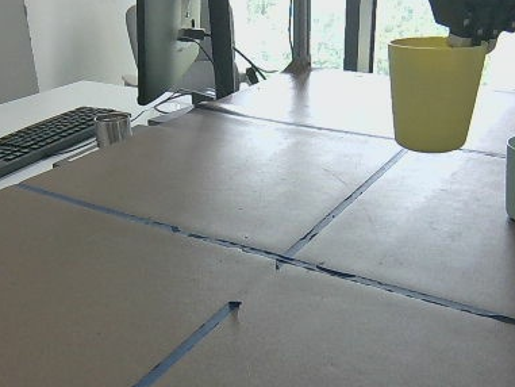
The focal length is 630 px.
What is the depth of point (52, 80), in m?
2.255
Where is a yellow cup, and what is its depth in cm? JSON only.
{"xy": [435, 77], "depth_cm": 49.3}
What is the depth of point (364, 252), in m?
0.627
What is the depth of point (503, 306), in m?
0.534
